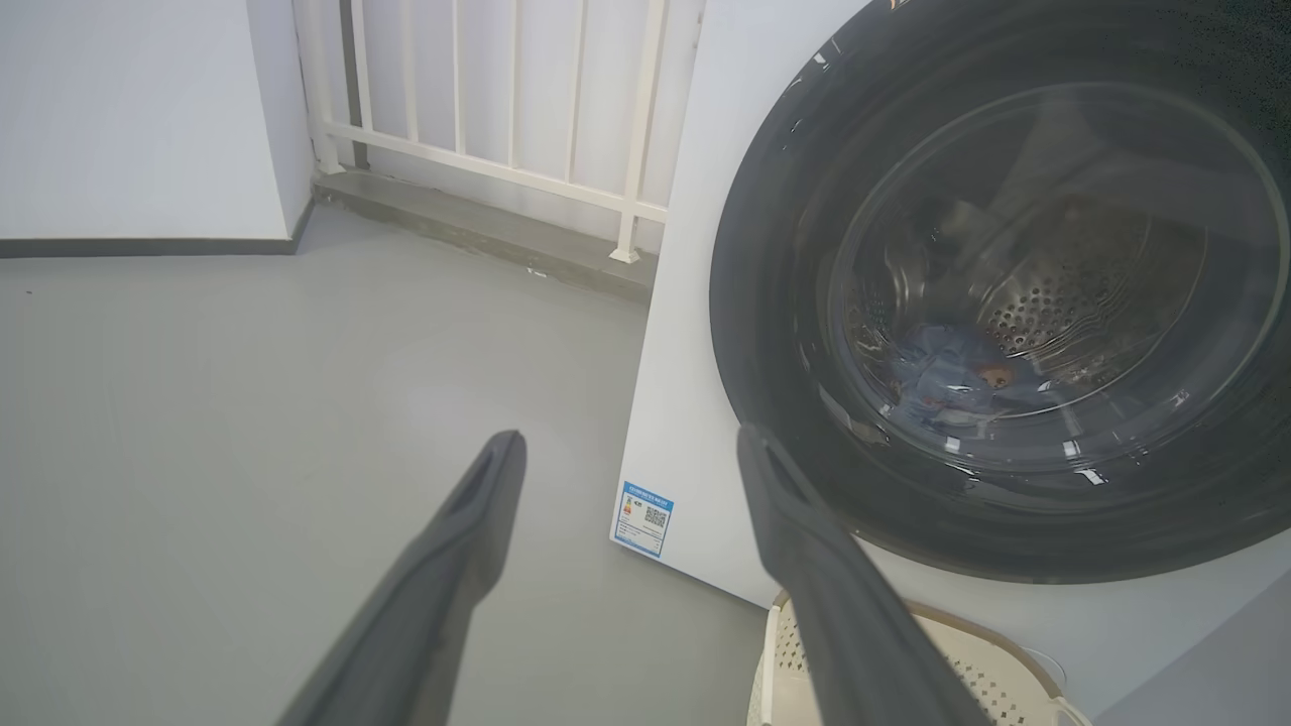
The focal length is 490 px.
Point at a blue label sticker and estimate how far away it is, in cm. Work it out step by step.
Position in the image: (647, 516)
Endpoints: (617, 513), (666, 526)
Apparent size = sqrt((666 - 617)^2 + (526 - 513)^2) = 51 px
Physical size ≈ 6.5 cm
Distance = focal length * physical size / apparent size = 490 * 6.5 / 51 = 62.5 cm
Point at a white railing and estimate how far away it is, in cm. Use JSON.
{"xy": [512, 101], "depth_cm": 125.6}
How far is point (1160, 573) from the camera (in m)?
0.38
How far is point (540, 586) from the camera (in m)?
0.61
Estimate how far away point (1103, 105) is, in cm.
30.0
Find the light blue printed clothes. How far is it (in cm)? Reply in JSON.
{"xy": [948, 378], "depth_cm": 47.4}
